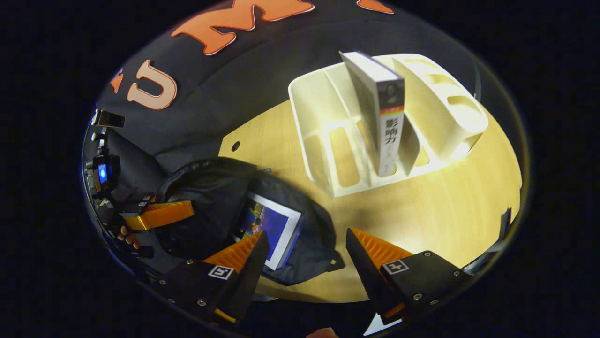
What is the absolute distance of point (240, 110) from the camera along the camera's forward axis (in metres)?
0.58

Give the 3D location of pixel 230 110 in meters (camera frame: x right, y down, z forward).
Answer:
(-0.312, -0.312, 0.559)

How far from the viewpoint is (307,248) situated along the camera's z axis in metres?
0.26

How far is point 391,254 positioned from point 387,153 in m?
0.16

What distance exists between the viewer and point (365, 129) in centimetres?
32.4

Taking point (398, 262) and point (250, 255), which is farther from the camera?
point (250, 255)

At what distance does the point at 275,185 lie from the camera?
33.9 centimetres

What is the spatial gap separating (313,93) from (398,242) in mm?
381

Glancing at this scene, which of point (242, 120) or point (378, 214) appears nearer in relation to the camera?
point (378, 214)

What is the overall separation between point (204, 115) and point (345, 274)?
0.81 meters

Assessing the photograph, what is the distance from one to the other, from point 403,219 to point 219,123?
80.9 centimetres

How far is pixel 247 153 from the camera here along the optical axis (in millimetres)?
556

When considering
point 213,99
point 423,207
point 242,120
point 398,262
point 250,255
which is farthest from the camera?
point 242,120

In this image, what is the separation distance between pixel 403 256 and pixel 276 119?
587mm

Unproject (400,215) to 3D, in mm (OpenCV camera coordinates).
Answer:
(187, 92, 229)

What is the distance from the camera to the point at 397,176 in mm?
256

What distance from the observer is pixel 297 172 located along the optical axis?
1.296 ft

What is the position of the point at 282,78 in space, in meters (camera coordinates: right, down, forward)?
(-0.065, -0.384, 0.436)

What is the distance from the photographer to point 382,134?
0.15m

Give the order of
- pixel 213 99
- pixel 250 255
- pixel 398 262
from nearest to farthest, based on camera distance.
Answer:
pixel 398 262 < pixel 250 255 < pixel 213 99

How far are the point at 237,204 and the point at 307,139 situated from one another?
0.21 meters

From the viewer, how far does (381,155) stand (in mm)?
190
